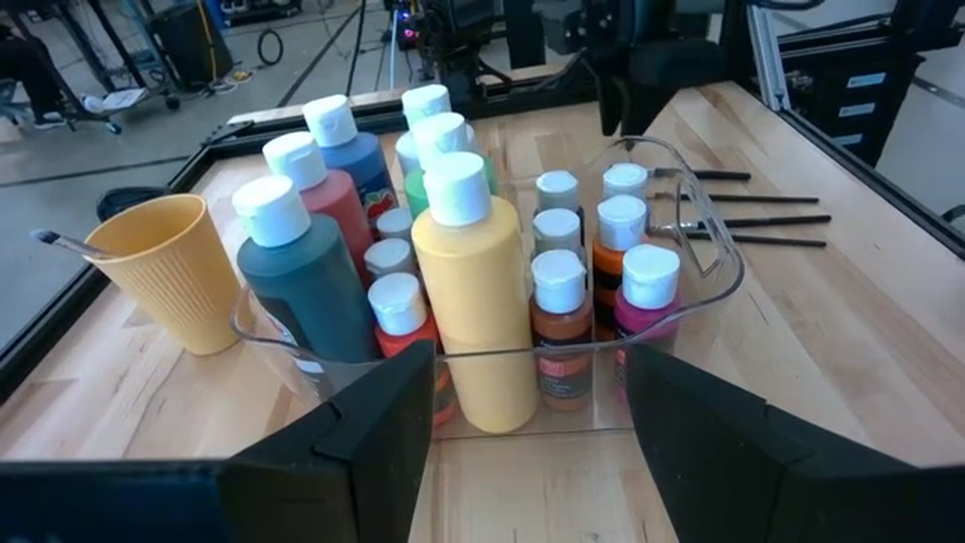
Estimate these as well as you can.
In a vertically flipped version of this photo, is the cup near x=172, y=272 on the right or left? left
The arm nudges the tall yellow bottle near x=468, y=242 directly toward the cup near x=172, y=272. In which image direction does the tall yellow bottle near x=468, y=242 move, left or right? left
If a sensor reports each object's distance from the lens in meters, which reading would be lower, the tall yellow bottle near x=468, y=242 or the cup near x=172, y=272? the tall yellow bottle
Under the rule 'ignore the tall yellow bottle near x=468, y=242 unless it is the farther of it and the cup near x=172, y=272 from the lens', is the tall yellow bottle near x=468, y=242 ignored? yes
